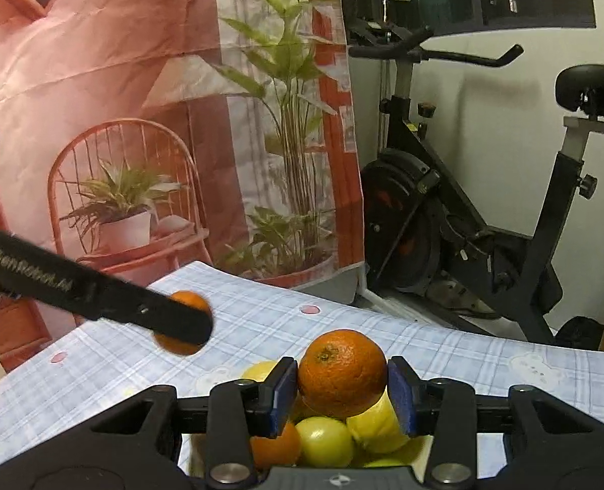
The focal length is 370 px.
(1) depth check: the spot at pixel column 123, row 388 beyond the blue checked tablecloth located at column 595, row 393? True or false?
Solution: true
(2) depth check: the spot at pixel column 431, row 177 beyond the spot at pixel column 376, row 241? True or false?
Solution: false
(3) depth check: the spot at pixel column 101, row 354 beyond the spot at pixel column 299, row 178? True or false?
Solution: false
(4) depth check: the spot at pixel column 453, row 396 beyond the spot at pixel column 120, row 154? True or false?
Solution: false
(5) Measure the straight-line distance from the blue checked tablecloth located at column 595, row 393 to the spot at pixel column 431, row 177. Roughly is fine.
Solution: 86 centimeters
